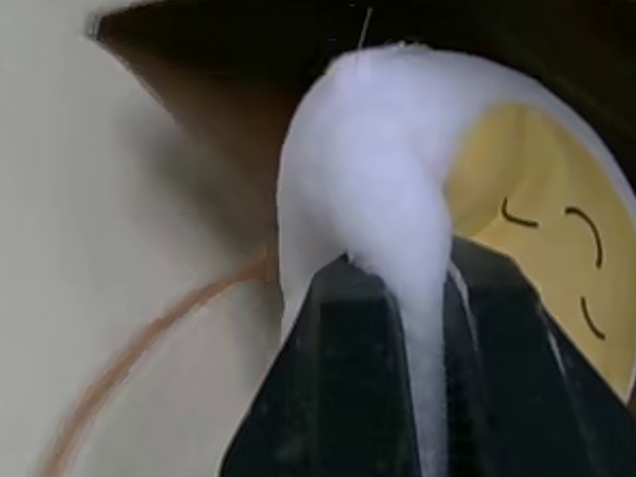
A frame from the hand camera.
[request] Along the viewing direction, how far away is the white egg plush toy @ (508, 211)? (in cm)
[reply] 12.8
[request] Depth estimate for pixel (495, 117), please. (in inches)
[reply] 4.9
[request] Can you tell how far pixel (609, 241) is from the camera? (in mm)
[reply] 142
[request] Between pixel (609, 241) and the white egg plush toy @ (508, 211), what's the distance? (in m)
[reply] 0.025
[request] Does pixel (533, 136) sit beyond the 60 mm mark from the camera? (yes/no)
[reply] yes
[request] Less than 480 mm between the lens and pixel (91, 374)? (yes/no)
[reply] yes
